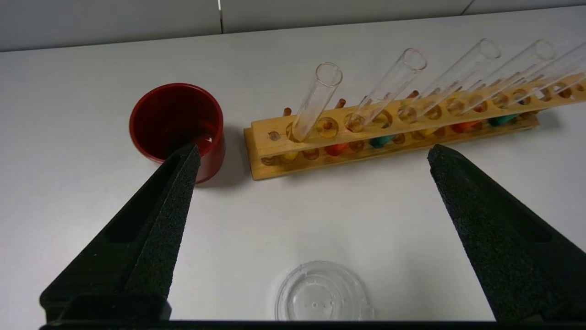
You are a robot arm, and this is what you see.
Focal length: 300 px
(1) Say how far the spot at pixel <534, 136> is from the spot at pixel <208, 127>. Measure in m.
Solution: 0.455 metres.
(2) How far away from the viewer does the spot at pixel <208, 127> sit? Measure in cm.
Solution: 34.1 centimetres.
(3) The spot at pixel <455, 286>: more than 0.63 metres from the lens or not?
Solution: No.
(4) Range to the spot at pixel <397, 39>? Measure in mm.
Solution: 452 millimetres.
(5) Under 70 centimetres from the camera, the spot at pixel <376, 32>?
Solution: Yes.
